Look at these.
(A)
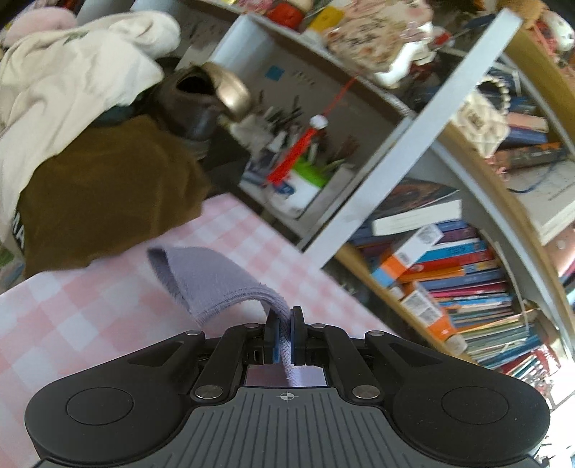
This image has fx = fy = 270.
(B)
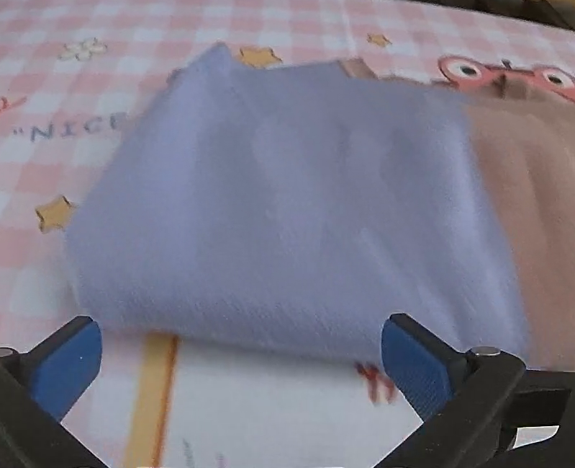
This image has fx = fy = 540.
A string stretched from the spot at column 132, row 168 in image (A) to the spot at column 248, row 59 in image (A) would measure 484 mm.
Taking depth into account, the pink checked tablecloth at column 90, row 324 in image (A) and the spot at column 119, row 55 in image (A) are 331 mm apart.
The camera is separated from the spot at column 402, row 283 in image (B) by 216 mm.
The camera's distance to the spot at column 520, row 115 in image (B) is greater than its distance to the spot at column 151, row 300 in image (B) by 126 mm.
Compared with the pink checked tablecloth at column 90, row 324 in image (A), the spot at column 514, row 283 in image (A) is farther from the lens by 243 mm.
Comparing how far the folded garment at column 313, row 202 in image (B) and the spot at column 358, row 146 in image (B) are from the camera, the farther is the spot at column 358, row 146 in image (B).
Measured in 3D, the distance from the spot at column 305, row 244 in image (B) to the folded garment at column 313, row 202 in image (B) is 29 mm.
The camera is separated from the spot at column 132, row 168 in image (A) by 222 mm.
